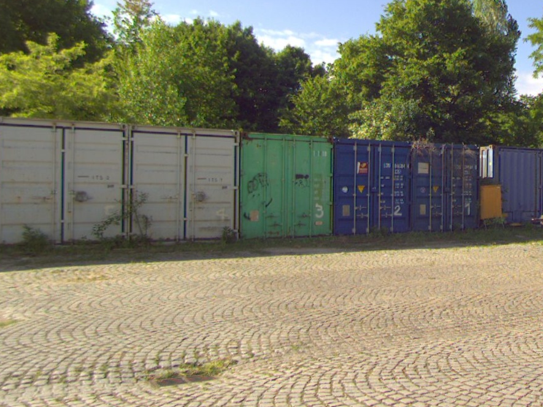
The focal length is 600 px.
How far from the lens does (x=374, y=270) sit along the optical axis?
9.79 meters

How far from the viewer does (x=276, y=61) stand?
2559 inches

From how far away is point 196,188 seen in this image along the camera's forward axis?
1426 centimetres

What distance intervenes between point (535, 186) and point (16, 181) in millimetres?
14869

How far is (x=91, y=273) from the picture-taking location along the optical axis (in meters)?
9.92

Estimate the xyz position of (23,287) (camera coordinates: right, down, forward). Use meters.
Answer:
(-3.17, 1.05, 8.75)

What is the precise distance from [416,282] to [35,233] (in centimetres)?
798

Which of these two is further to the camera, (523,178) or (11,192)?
(523,178)

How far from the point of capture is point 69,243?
13.2 m

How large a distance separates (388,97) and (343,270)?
2670cm

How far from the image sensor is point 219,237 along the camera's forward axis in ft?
46.2

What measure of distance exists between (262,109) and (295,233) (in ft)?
164

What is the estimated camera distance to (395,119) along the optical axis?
33.1 m

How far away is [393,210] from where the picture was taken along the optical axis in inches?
642

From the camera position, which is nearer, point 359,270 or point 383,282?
point 383,282

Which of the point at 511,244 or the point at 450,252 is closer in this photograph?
the point at 450,252

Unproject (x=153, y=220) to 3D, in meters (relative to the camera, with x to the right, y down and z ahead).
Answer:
(-2.51, 0.35, 14.05)

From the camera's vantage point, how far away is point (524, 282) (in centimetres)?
873

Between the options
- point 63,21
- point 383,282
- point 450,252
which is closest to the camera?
point 383,282

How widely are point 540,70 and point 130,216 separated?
3510 centimetres

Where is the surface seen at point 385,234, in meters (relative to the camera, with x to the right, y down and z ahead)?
(2.93, 0.77, 15.27)

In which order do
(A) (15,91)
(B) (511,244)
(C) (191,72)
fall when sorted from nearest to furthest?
(B) (511,244) → (A) (15,91) → (C) (191,72)

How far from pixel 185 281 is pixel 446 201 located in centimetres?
1019
